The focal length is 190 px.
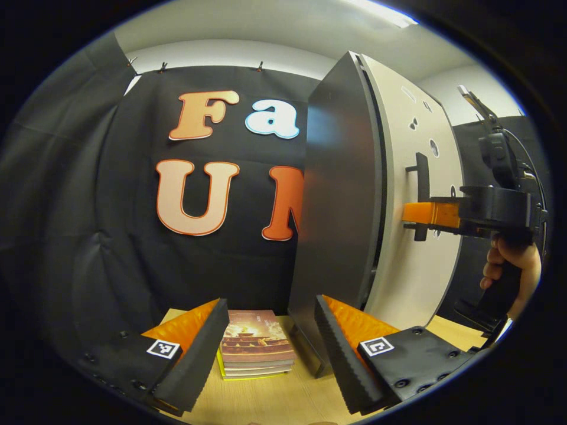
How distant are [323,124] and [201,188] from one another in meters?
0.482

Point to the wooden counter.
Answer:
(270, 402)

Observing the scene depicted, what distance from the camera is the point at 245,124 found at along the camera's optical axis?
68.0cm

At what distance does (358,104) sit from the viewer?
296mm

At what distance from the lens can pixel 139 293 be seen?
0.570 m

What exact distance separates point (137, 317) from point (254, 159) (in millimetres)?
977

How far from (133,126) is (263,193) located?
26.62 inches

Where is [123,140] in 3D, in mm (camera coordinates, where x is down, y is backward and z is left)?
(-354, -527, 664)

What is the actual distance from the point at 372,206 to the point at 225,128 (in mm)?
648

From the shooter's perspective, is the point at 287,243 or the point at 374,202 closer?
the point at 374,202

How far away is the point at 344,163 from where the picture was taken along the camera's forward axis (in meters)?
0.360

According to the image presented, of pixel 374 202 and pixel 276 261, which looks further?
pixel 276 261

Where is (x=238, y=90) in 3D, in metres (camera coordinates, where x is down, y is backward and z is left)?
(-0.634, -0.670, 0.186)

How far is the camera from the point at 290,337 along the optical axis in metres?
0.503

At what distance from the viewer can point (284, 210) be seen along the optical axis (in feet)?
2.263

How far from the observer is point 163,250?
61.2cm

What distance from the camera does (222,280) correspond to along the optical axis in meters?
0.656
